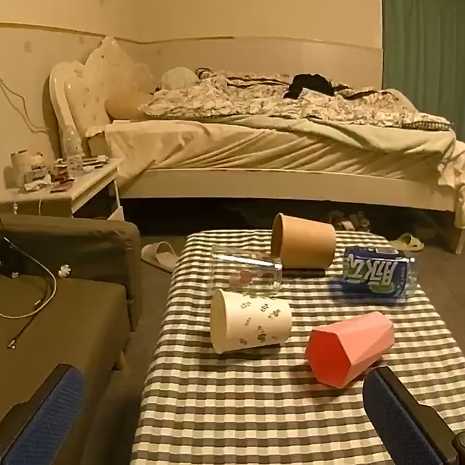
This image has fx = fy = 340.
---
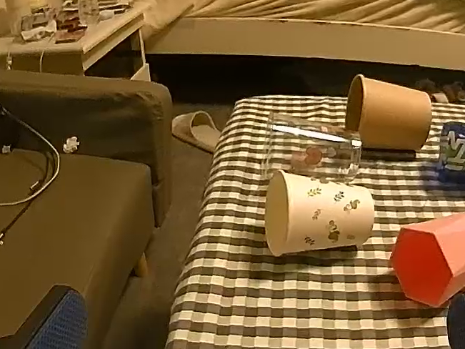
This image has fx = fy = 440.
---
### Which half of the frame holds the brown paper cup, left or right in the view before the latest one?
right

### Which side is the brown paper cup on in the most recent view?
right

